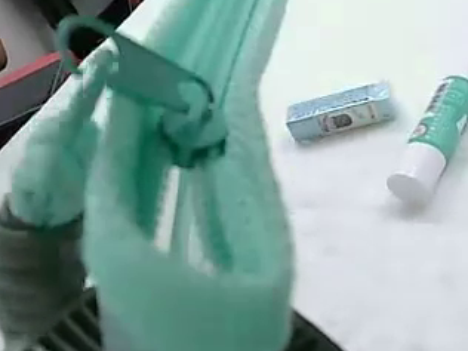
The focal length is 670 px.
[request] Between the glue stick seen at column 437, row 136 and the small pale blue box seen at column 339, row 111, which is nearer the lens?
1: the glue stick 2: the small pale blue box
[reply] 1
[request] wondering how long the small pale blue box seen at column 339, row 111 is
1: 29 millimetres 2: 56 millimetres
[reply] 2
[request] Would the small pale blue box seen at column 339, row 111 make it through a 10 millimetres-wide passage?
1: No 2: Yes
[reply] 1
